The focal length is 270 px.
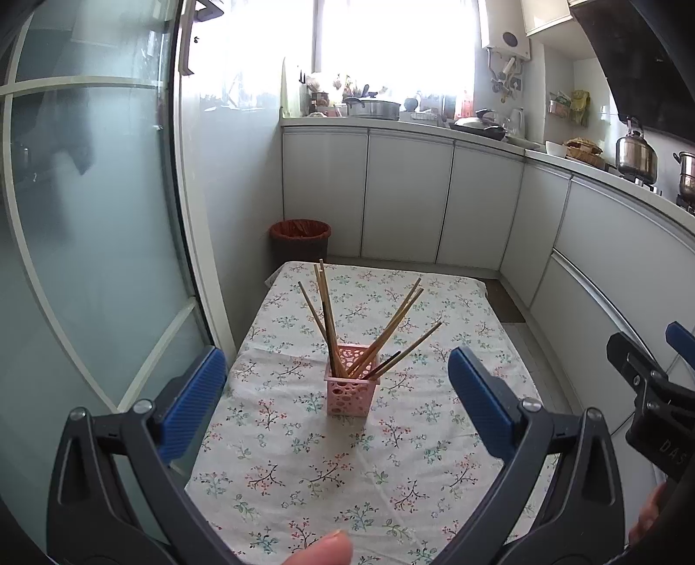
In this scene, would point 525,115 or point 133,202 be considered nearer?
point 133,202

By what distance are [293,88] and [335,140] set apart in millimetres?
384

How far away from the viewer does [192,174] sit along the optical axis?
36.2 centimetres

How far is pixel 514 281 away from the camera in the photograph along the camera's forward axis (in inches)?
44.81

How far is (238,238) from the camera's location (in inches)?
32.63

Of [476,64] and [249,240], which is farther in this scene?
[476,64]

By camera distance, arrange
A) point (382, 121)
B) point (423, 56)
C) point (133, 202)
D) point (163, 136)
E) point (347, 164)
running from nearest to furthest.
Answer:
point (133, 202), point (163, 136), point (382, 121), point (347, 164), point (423, 56)

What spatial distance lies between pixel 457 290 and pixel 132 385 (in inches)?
30.15

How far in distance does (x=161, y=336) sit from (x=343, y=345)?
0.942 ft

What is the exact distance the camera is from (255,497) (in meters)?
0.250

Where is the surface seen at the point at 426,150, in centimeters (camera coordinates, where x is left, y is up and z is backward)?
(-40.7, 55.4, -106.3)

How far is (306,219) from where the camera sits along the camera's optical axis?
4.249 feet

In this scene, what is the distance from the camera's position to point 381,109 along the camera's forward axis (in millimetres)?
1042

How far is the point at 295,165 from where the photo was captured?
1168 mm

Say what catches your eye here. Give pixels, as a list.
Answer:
- chopsticks [329, 327]
- pink holder [350, 378]

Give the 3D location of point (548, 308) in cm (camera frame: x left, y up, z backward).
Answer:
(-87.3, -14.5, -83.4)

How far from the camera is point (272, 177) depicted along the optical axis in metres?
1.073

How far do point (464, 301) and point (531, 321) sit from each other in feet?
2.203
